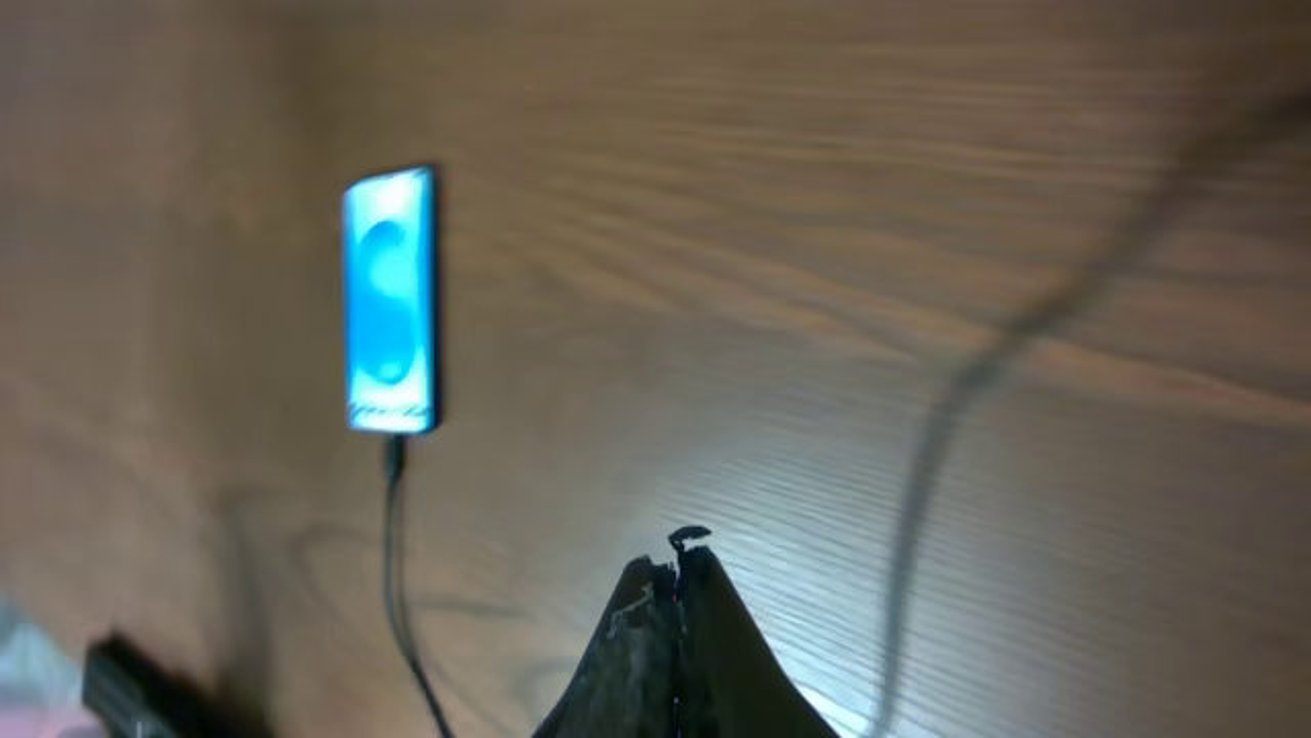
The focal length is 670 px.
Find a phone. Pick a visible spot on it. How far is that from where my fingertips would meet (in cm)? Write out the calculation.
Where the fingertips would meet: pixel (647, 610), depth ≈ 9.5 cm
Phone: pixel (390, 203), depth ≈ 40.0 cm
Ahead = object depth - fingertip depth = 40.0 - 9.5 = 30.5 cm
Right of the fingertips ≈ -15.6 cm
Down from the fingertips ≈ -13.2 cm
Distance = sqrt(ahead^2 + right^2 + down^2) = sqrt(30.5^2 + (-15.6)^2 + (-13.2)^2) = 36.7 cm
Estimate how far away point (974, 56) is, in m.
0.26
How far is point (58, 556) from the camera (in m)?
0.64
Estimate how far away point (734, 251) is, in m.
0.31
